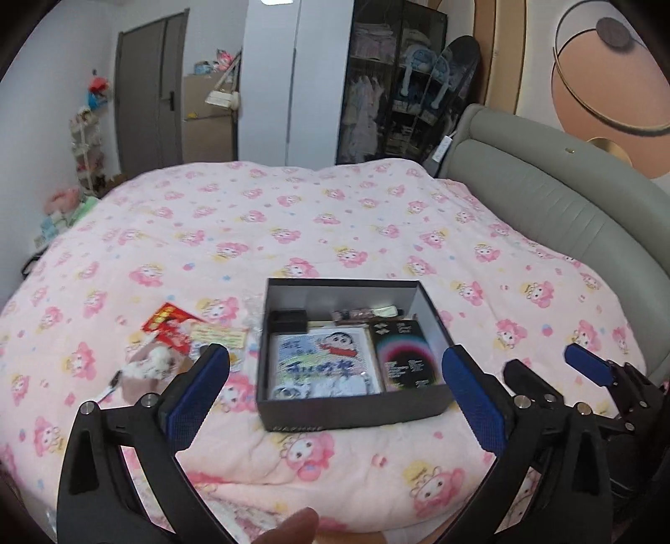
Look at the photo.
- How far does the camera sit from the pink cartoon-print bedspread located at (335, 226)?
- around 31.2 inches
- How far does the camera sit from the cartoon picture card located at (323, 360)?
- around 15.5 inches
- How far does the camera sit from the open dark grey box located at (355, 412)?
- around 11.7 inches
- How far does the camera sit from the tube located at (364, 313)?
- around 18.8 inches
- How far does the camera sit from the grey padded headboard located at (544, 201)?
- around 27.6 inches
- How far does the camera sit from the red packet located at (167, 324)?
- around 16.4 inches
